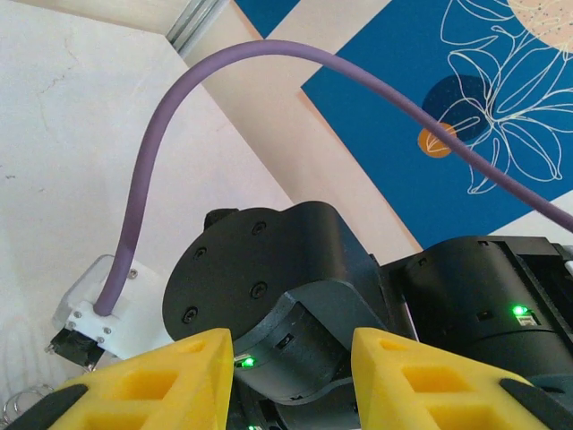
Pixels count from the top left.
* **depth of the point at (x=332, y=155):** 67.4 cm
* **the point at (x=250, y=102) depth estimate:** 69.9 cm
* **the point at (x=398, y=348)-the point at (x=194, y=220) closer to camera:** the point at (x=398, y=348)
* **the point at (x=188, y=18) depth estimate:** 66.3 cm
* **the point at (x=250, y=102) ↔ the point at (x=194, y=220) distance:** 35.3 cm
